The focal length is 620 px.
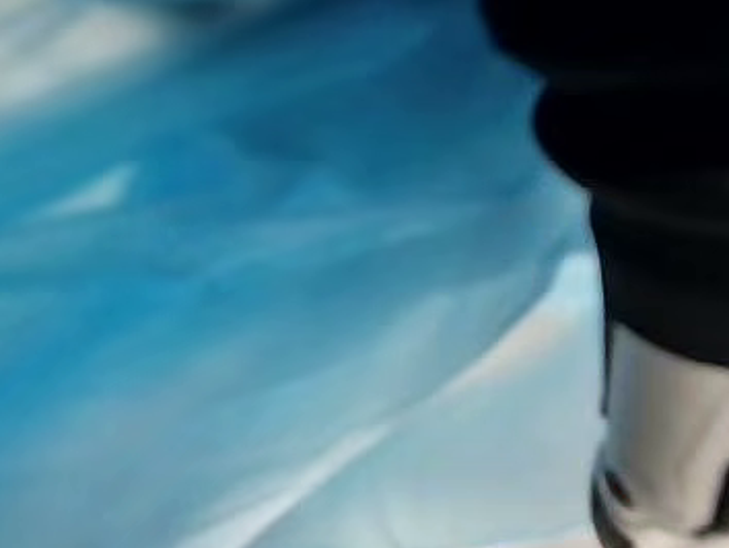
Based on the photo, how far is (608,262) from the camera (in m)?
0.070

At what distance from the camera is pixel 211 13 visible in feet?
0.451

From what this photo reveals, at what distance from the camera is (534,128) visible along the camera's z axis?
0.221ft

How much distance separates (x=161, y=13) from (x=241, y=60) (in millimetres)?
19

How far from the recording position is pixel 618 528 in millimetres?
127

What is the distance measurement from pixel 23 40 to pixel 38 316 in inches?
2.24

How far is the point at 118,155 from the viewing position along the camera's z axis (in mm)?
136

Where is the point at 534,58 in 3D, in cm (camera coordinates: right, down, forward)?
(1.8, -2.3, 6.7)

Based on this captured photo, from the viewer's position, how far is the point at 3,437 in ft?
0.429

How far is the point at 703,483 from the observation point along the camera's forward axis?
92mm

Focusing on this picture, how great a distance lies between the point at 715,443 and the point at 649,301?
0.095ft

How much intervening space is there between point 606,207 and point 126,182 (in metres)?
0.107

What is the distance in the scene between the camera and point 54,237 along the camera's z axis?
133mm

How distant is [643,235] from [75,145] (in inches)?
4.60

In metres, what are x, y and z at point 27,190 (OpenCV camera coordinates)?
(-0.070, -0.017, 0.131)

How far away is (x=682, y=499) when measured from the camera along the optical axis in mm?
97

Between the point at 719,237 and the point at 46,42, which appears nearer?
the point at 719,237

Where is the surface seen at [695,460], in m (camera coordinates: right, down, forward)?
(0.047, 0.026, 0.086)
